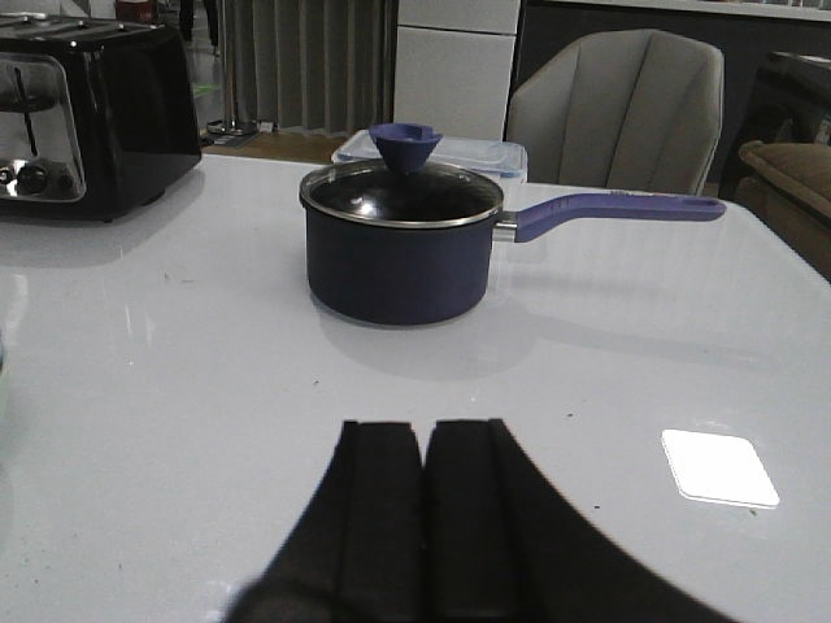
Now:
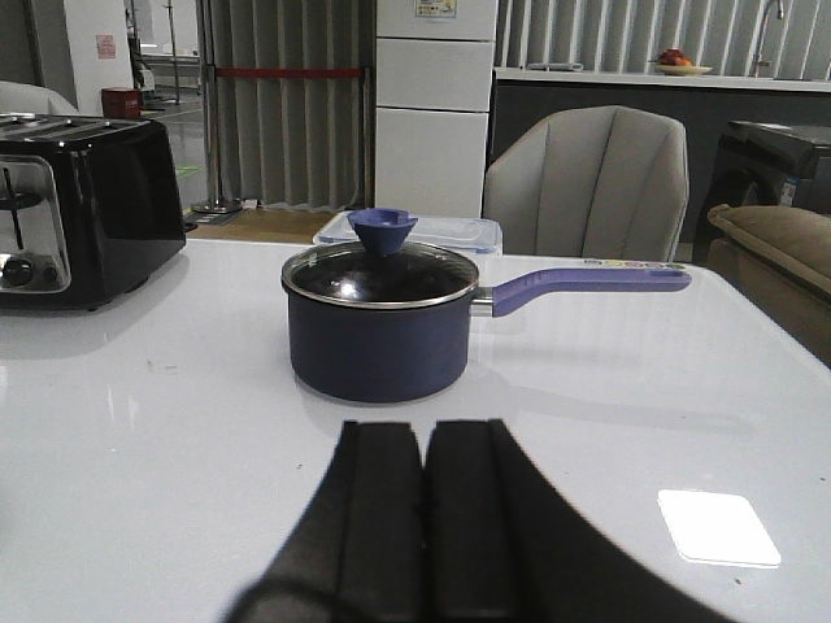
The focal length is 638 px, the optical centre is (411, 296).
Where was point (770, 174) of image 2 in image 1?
[807, 110]
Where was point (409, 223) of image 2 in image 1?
[433, 140]
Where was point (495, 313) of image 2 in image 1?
[517, 238]
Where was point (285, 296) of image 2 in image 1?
[303, 212]
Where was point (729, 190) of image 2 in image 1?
[761, 127]
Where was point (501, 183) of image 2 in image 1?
[527, 109]
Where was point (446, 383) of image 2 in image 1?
[464, 309]
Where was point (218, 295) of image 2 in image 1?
[235, 212]
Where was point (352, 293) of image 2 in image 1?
[372, 211]
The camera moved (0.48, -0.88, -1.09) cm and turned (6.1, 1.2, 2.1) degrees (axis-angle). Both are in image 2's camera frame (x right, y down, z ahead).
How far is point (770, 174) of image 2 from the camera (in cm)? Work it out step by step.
Same point in image 1: (807, 110)
Lens distortion: small
Without the rotation = (807, 110) rotated by (-6.1, -1.2, -2.1) degrees = (773, 170)
Parallax in y = 170 − 174 = -4 px, too small to triangulate
Depth by eye ≈ 184.0 cm
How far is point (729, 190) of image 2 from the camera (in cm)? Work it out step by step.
Same point in image 1: (761, 127)
Lens distortion: small
Without the rotation = (761, 127) rotated by (-6.1, -1.2, -2.1) degrees = (731, 187)
Parallax in y = 187 − 190 = -3 px, too small to triangulate
Depth by eye ≈ 208.7 cm
